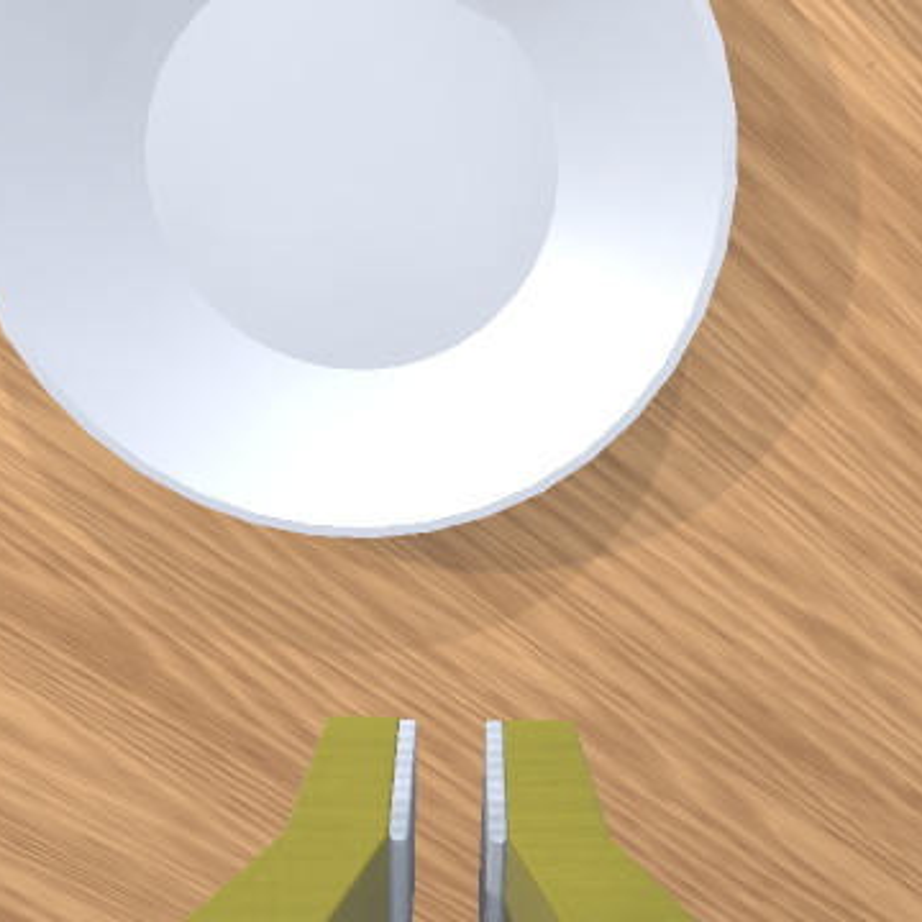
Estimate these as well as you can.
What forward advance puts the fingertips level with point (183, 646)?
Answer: Point (183, 646): 6.7 inches.
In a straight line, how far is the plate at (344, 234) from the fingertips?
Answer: 6.6 inches away.
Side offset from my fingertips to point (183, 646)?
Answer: Maybe 3.2 inches left.
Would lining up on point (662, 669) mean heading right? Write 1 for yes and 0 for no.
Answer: 1
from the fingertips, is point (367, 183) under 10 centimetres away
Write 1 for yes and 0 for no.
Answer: 0
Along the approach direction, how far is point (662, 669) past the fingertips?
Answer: Still 6.7 inches.
